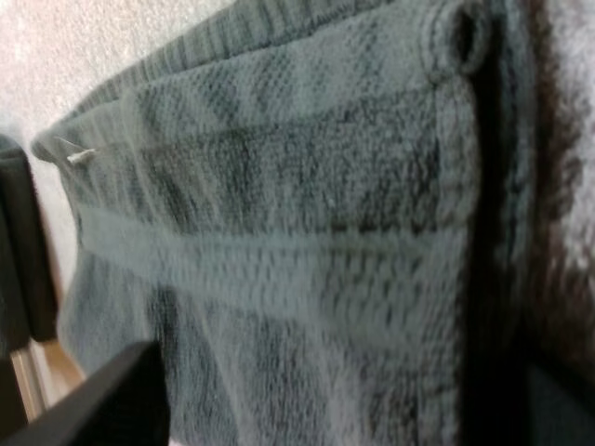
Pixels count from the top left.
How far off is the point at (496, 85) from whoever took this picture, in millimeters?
90 millimeters
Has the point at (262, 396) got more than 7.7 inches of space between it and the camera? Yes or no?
No
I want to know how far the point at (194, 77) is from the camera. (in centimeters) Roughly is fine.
14 centimeters
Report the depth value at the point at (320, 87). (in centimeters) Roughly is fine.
11 centimeters
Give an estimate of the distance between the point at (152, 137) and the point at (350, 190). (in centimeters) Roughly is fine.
8 centimeters
